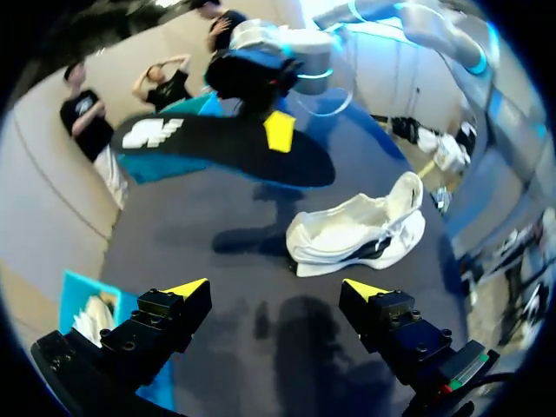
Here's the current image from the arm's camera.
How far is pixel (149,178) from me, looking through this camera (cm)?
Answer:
About 53.0 cm.
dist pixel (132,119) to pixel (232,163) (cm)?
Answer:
About 12.3 cm.
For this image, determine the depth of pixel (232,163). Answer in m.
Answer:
About 0.141 m.
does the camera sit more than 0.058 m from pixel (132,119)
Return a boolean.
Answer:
True
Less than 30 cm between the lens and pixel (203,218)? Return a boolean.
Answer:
False
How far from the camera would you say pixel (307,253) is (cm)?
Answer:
About 25.7 cm.
